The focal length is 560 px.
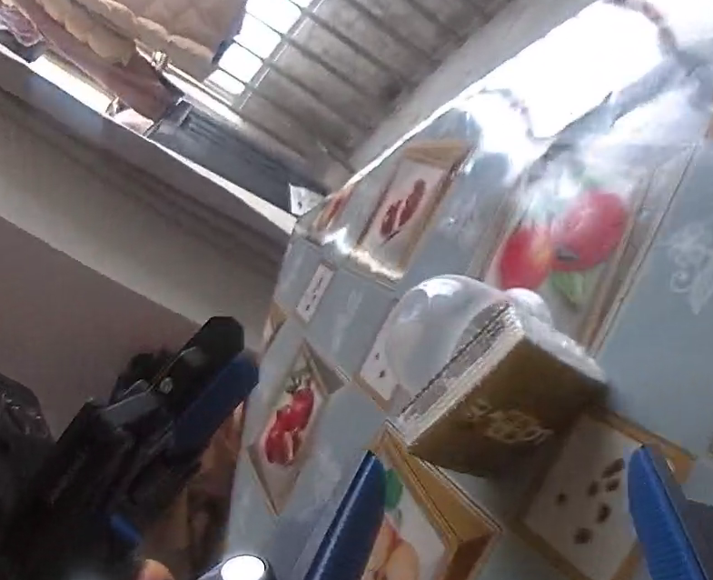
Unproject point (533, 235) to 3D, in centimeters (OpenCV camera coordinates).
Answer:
(8.6, -2.7, 26.6)

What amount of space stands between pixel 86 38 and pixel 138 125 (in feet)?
1.210

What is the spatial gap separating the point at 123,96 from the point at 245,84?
793 millimetres

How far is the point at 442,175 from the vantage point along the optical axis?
1.270 ft

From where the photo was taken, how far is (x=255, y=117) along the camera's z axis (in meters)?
2.526

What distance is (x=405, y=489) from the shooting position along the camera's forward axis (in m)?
0.260

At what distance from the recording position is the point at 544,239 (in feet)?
0.841

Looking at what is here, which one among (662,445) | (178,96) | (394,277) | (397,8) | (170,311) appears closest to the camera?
(662,445)

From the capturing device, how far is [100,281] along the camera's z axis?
1246 millimetres

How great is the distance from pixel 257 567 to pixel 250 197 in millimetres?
1604

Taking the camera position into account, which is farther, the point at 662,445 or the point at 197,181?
the point at 197,181

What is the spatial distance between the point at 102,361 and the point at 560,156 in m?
1.383

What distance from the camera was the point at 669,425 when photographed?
0.509 ft

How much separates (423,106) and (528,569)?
6.689 ft

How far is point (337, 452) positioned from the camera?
0.335m

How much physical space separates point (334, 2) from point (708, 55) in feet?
7.029

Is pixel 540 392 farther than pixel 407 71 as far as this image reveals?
No

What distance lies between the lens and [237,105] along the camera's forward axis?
2.485 m

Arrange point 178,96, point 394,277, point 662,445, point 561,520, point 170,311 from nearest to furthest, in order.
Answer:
1. point 662,445
2. point 561,520
3. point 394,277
4. point 170,311
5. point 178,96

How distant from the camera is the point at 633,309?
19.1 cm

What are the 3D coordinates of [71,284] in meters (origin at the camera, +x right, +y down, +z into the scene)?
(-0.704, -0.025, 1.240)

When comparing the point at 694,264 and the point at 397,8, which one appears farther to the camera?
the point at 397,8

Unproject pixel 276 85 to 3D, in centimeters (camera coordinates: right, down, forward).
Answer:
(-39.5, -90.2, 238.9)
